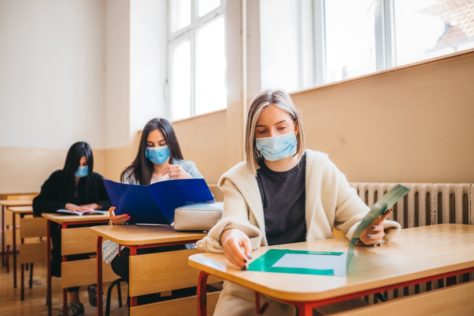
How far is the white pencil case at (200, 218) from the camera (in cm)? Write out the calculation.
Endpoints: (174, 215), (222, 215)
True size ~ 20.2 cm
Size in the image = 222 - 174 = 48 px
Focal length ~ 380 px
Distance = focal length * true size / size in the image = 380 * 20.2 / 48 = 159.9 cm
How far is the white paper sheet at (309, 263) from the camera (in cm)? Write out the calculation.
Endpoints: (272, 264), (345, 264)
True size ~ 17.0 cm
Size in the image = 345 - 272 = 73 px
Distance = focal length * true size / size in the image = 380 * 17.0 / 73 = 88.5 cm
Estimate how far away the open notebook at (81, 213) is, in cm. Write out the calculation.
Endpoints: (56, 211), (105, 213)
True size ~ 32.3 cm
Size in the image = sqrt((105 - 56)**2 + (213 - 211)**2) = 49 px
Distance = focal length * true size / size in the image = 380 * 32.3 / 49 = 250.5 cm
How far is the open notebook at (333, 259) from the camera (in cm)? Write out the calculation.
Endpoints: (252, 270), (409, 189)
True size ~ 39.8 cm
Size in the image = sqrt((409 - 252)**2 + (270 - 189)**2) = 177 px
Distance = focal length * true size / size in the image = 380 * 39.8 / 177 = 85.4 cm
